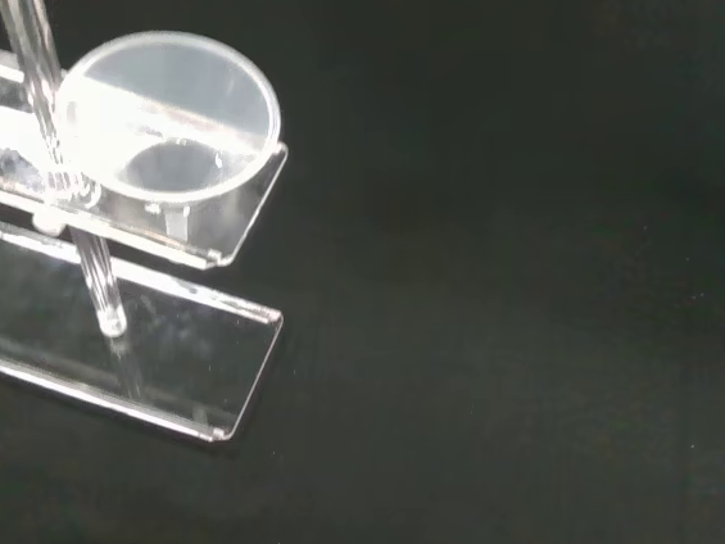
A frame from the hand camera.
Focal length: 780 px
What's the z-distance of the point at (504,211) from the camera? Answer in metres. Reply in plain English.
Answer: The point at (504,211) is at a depth of 0.599 metres.
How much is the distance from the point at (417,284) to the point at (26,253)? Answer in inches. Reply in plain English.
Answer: Measured point to point, the point at (417,284) and the point at (26,253) are 10.5 inches apart.
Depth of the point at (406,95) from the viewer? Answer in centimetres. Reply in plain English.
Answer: The camera is separated from the point at (406,95) by 66.0 centimetres.
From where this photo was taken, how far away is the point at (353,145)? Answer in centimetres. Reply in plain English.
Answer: The estimated depth of the point at (353,145) from the camera is 62.1 centimetres.
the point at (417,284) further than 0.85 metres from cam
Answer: no
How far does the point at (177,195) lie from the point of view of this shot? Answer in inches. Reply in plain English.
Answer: The distance from the camera to the point at (177,195) is 12.0 inches.
